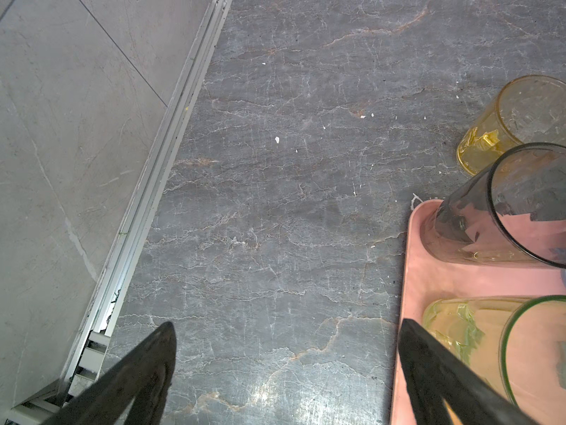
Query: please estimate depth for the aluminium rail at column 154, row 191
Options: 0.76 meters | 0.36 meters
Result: 0.36 meters
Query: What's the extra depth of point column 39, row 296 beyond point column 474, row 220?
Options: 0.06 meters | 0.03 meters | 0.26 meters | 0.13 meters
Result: 0.13 meters
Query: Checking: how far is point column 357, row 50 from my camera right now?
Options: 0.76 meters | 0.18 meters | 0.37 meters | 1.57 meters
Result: 0.37 meters
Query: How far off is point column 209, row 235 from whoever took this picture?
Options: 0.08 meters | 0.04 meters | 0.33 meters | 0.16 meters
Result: 0.33 meters
